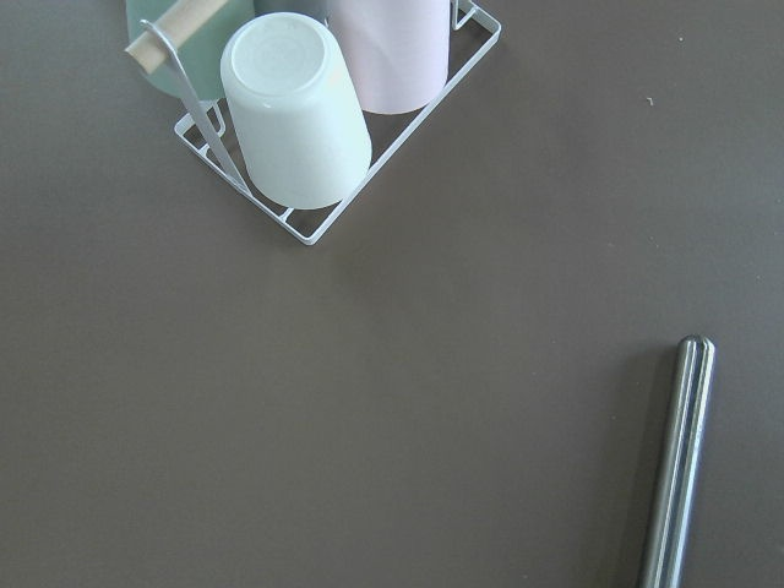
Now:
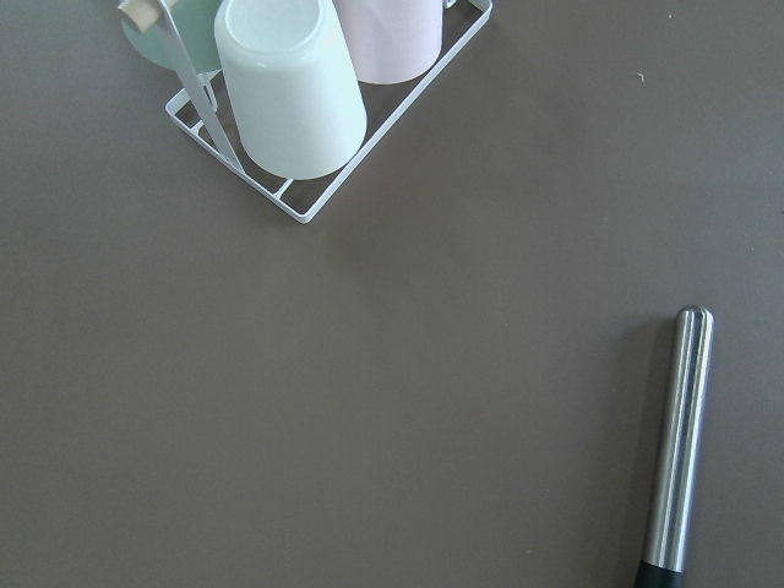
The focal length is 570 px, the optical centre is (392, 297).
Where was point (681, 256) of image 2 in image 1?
[685, 284]
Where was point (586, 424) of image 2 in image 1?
[584, 452]
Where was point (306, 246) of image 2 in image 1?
[311, 268]
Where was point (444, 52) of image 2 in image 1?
[451, 74]
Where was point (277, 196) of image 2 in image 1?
[282, 218]
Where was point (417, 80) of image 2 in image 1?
[422, 107]
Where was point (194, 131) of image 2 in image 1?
[201, 152]
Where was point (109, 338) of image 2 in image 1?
[116, 357]
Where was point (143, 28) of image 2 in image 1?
[151, 70]
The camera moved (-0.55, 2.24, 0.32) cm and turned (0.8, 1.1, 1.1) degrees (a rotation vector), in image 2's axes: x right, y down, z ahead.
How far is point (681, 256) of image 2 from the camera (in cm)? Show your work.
In image 1: (685, 284)
Lens distortion: small
With the camera's turn undone = (685, 284) rotated by (-0.8, -1.1, -1.1) degrees = (671, 287)
Disparity in y = 287 - 256 = 31 px
Pixels from centre = 287 - 297 = -10 px
Depth = (focal length * move down - pixels from centre * move ahead) / disparity = (570 * 2.24 - (-10) * 0.32) / 31 = (1276.8 - (-3.2)) / 31 = 1280 / 31 = 41.3 cm
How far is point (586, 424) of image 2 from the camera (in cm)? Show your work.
In image 1: (584, 452)
Lens distortion: small
With the camera's turn undone = (584, 452) rotated by (-0.8, -1.1, -1.1) degrees = (576, 456)
Disparity in y = 456 - 424 = 32 px
Pixels from centre = 456 - 297 = 159 px
Depth = (focal length * move down - pixels from centre * move ahead) / disparity = (570 * 2.24 - 159 * 0.32) / 32 = (1276.8 - 50.88) / 32 = 1225.92 / 32 = 38.3 cm
